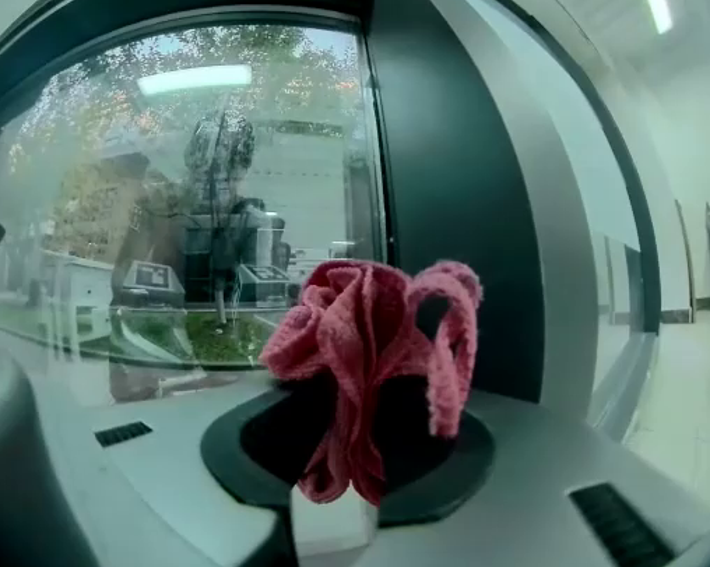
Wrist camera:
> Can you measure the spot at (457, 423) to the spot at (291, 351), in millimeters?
Roughly 66 mm.
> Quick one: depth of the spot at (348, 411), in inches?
Roughly 3.3 in.
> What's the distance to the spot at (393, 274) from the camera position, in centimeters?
Roughly 9.3 cm.
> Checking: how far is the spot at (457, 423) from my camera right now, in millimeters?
Roughly 55 mm.
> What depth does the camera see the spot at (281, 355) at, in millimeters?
Roughly 83 mm.
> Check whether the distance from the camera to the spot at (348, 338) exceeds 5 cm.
Yes.
